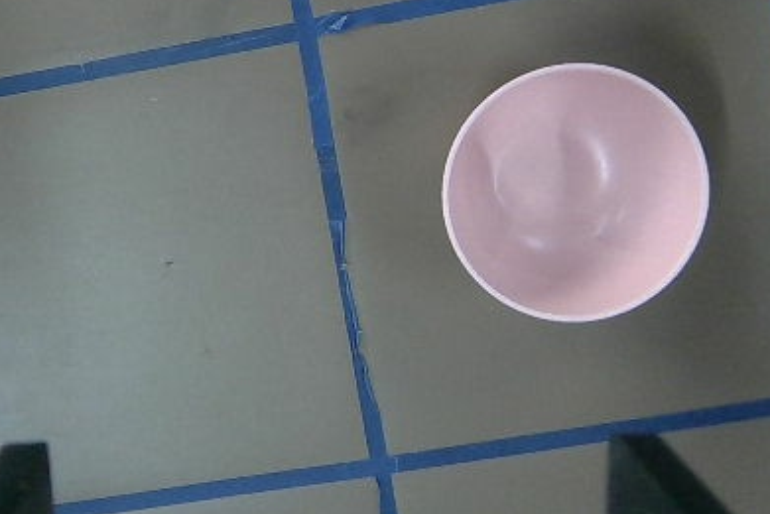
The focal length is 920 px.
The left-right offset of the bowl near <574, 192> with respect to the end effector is 14 cm to the right.
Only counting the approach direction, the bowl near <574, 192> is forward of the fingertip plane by 30 cm.
